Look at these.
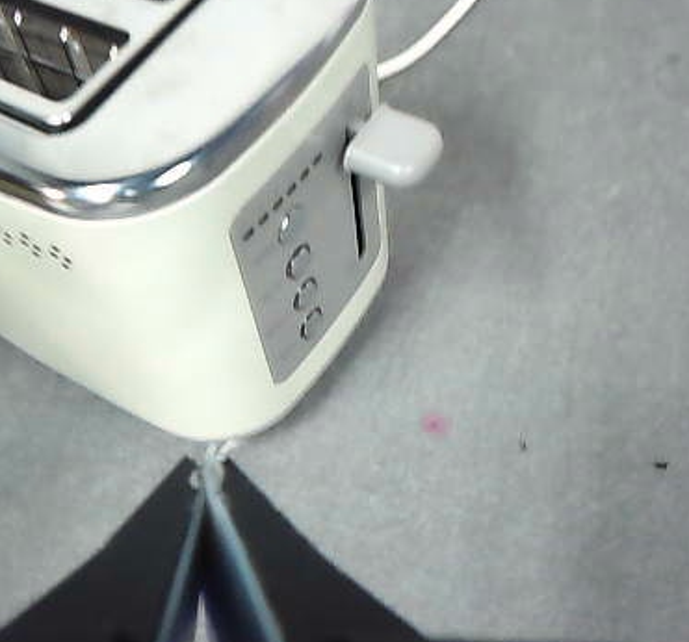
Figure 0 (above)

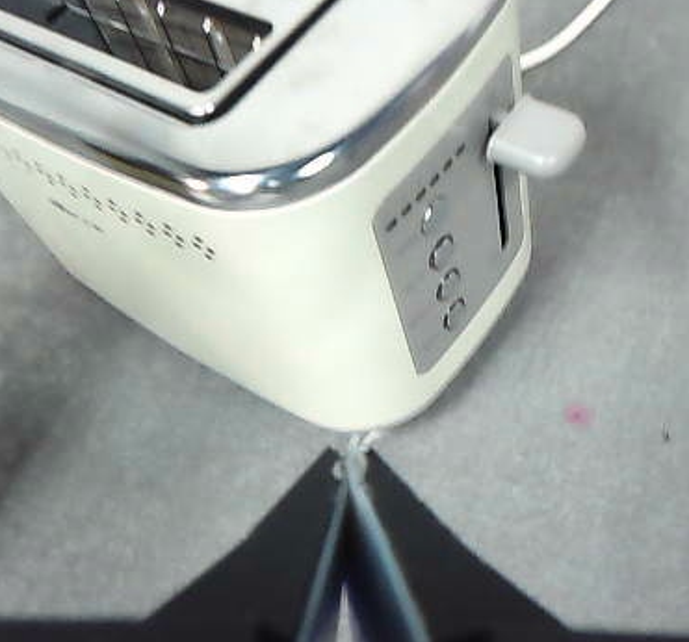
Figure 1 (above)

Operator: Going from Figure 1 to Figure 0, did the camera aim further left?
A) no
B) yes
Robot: A)
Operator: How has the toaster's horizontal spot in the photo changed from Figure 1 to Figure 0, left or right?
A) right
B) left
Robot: B)
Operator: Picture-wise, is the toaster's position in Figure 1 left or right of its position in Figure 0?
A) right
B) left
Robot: A)
